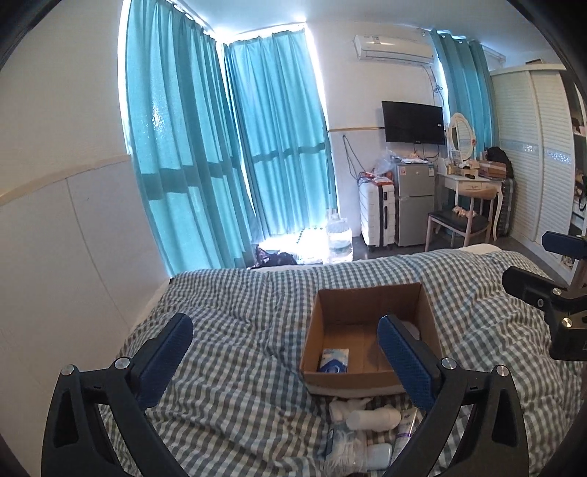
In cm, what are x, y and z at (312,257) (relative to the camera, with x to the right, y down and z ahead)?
(25.2, 5.3, 207.6)

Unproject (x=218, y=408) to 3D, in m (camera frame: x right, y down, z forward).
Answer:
(-0.107, 0.253, 0.289)

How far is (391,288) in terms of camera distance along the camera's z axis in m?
0.402

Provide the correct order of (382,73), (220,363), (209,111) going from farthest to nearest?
1. (382,73)
2. (209,111)
3. (220,363)

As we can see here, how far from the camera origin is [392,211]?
185.9 cm

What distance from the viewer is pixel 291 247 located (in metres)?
2.224

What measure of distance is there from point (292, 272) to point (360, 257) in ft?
5.003

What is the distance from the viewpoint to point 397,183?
1.787m

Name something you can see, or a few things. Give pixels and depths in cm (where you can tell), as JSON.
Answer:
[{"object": "open cardboard box", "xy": [369, 378], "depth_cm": 27.1}, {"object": "water jug", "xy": [339, 239]}, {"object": "white suitcase", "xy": [378, 213], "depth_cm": 188.6}, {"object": "bed stand teal curtains", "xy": [228, 154], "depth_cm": 177.9}, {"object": "blue-and-white tissue pack", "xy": [335, 360], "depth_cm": 38.0}, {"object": "white bottle", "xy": [373, 419], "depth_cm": 24.7}]

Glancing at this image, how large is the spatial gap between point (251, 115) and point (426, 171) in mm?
1845

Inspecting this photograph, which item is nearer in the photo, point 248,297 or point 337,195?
point 248,297

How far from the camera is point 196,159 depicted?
4.275ft

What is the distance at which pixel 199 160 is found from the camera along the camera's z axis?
1.341m

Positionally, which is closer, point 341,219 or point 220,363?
point 220,363

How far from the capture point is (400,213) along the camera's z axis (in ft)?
6.109

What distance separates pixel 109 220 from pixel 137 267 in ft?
0.690

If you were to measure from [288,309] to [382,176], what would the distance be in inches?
72.50

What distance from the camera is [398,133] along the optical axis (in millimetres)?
1830
